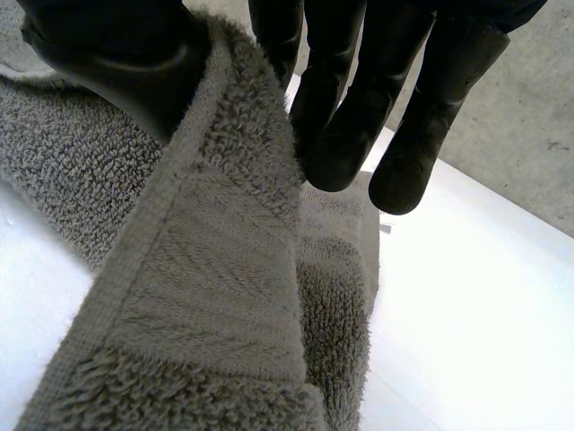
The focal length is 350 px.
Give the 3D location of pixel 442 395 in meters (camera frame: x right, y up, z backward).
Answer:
(0.114, -0.131, -0.251)

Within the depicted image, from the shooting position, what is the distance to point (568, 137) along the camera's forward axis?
1.775ft

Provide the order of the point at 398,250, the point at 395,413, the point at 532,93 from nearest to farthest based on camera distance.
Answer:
the point at 395,413, the point at 398,250, the point at 532,93

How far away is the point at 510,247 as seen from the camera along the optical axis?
43.5 cm

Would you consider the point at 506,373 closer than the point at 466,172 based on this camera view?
Yes

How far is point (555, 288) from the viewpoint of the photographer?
39.8 cm

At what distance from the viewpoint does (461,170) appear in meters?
0.628

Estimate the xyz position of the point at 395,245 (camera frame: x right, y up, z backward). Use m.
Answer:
(0.108, -0.032, -0.343)

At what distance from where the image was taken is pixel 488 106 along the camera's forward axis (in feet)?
1.904

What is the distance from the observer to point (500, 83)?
0.564 metres

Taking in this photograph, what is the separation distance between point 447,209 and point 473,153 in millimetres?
225

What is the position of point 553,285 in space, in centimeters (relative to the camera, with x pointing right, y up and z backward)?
(31.0, -8.3, -40.1)

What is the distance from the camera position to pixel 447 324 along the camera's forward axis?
0.985 feet

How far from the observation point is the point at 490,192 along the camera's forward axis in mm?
581

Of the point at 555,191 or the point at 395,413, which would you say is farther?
the point at 555,191

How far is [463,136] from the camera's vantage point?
61.2 cm

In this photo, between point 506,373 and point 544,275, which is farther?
point 544,275

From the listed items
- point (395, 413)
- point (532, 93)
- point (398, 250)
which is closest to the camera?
point (395, 413)

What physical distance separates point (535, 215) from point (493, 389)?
437 mm

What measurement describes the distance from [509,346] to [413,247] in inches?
4.59

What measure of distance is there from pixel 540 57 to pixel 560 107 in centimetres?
8.2

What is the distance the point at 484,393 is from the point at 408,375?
0.216 feet

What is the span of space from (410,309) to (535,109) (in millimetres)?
457
